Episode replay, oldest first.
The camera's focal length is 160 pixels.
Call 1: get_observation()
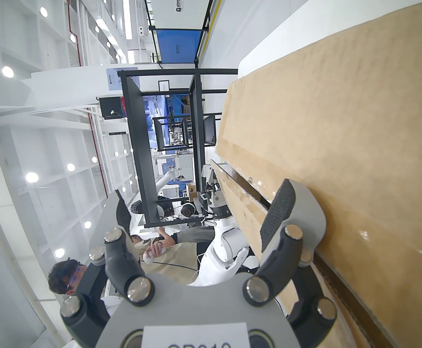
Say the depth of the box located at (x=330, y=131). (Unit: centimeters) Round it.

9 centimetres

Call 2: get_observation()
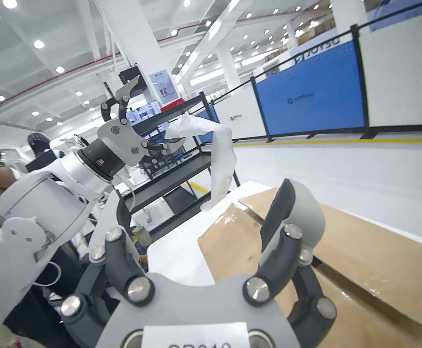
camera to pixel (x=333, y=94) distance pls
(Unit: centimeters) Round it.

183 centimetres

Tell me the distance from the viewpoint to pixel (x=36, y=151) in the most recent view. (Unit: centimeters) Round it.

105 centimetres

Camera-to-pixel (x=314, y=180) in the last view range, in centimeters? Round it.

151 centimetres

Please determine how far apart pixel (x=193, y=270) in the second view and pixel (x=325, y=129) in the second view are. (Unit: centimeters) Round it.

246 centimetres

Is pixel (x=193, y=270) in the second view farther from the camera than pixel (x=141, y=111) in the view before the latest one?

nope

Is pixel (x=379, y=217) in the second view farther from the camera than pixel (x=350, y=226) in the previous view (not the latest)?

yep

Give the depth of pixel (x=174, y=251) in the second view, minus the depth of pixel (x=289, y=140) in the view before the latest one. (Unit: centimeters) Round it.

48 centimetres

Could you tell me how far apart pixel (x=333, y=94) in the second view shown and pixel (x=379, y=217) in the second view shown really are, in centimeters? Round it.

157 centimetres

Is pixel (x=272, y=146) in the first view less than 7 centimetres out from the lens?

nope

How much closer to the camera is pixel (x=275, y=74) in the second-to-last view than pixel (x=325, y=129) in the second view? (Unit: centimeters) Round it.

196 centimetres

